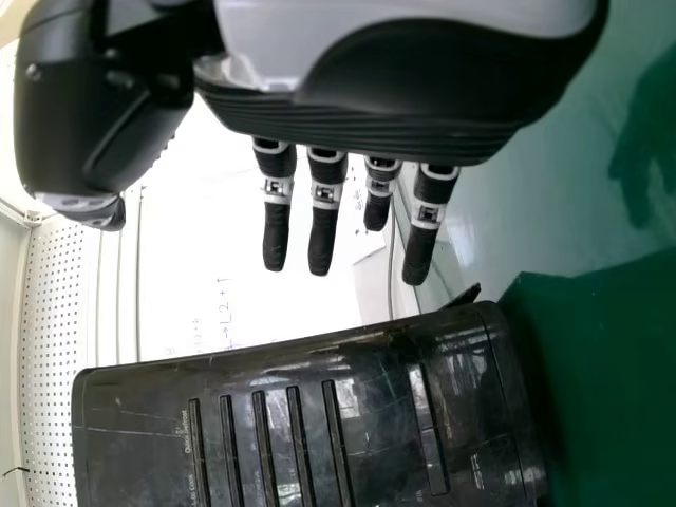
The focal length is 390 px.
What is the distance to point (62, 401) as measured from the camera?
60.6 centimetres

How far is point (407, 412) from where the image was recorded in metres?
0.174

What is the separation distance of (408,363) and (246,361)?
8.5 cm

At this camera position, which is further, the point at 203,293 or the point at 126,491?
the point at 203,293

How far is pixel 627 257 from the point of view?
10.1cm

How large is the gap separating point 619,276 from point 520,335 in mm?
99

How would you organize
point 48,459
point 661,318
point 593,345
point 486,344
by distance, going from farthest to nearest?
point 48,459 → point 486,344 → point 593,345 → point 661,318

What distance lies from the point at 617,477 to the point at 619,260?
0.086 meters

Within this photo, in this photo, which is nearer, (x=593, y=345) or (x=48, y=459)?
(x=593, y=345)

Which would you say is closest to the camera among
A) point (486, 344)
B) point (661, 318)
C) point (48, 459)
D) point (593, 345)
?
point (661, 318)

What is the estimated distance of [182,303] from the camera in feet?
2.516

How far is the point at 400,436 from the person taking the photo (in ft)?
0.551

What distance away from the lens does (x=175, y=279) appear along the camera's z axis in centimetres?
80.0

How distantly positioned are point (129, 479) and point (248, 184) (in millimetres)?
817

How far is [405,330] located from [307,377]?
0.056 m

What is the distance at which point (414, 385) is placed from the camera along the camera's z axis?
7.09 inches

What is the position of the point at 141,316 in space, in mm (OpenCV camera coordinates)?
(-452, 188, 743)

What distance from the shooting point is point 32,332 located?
2.247 feet

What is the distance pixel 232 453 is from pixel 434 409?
0.335 feet

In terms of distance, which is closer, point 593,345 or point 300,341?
point 593,345

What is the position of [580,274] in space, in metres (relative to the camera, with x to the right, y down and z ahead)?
(0.088, 0.017, 0.132)

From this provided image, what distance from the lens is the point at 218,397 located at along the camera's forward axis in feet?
0.598

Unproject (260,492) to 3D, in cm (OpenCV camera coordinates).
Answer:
(-4.4, 12.8, 15.7)
